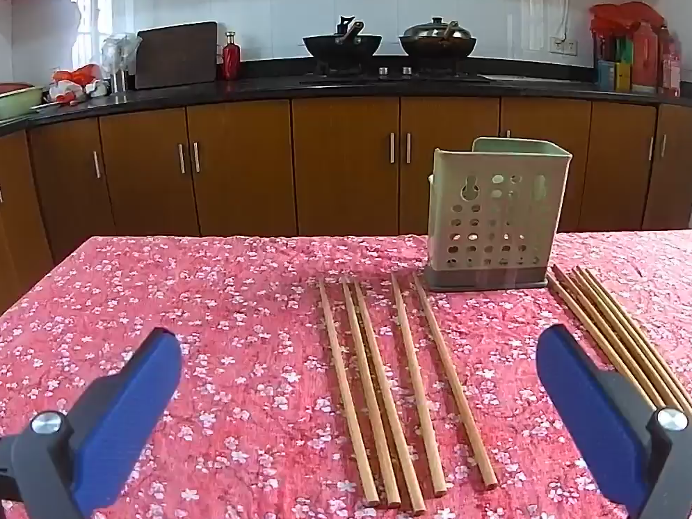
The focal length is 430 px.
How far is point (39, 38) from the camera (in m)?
1.739
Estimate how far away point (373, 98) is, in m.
1.461
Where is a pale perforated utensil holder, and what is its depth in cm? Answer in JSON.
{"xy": [496, 197], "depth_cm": 38.8}
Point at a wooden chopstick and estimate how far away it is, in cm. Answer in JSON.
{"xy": [438, 335], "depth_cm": 34.8}
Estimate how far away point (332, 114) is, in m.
1.467
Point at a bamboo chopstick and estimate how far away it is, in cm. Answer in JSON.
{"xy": [349, 304], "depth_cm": 39.6}
